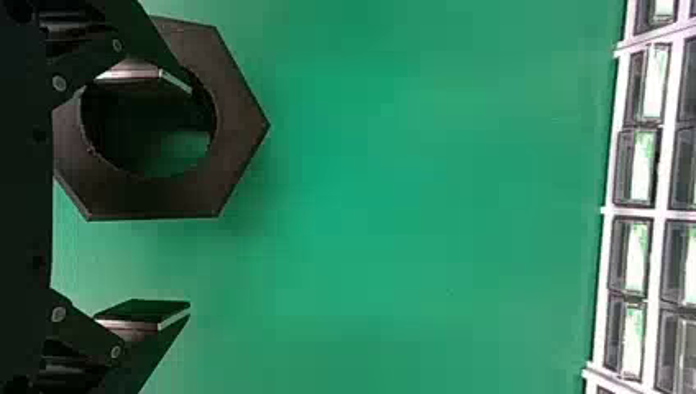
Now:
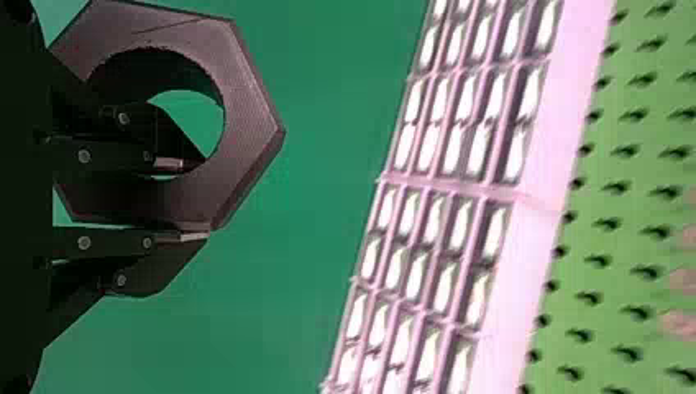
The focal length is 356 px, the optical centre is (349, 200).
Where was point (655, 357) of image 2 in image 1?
out of view
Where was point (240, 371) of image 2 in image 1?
[472, 356]
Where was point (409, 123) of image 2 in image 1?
out of view
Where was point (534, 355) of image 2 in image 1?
out of view
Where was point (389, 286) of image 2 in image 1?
out of view
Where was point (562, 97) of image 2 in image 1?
out of view
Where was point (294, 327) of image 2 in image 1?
[534, 288]
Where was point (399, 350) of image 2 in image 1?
out of view
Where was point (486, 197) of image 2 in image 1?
out of view
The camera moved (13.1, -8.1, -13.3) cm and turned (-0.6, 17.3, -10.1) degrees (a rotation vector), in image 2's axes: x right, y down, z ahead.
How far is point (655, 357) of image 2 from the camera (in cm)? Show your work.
In image 1: out of view, so can't triangulate
Estimated depth ≈ 39.8 cm
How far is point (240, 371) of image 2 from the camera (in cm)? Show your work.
In image 1: (472, 356)
Lens distortion: small
With the camera's turn undone = (472, 356) rotated by (0.6, -17.3, 10.1) degrees = (333, 354)
Parallax in x = 333 − 240 = 93 px
Pixels from centre = 333 − 349 = -16 px
Depth = (focal length × move right − pixels from centre × move ahead) ÷ parallax = (356 × 13.1 − (-16) × (-13.3)) ÷ 93 = (4663.6 − 212.8) ÷ 93 = 4450.8 ÷ 93 = 47.9 cm
